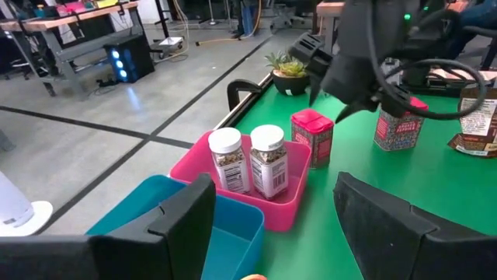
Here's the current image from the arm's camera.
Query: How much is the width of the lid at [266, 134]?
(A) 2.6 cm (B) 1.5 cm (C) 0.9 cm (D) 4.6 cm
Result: D
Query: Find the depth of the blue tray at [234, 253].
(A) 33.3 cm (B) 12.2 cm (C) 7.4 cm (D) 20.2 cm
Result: A
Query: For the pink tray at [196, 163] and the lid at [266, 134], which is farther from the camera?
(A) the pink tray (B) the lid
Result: A
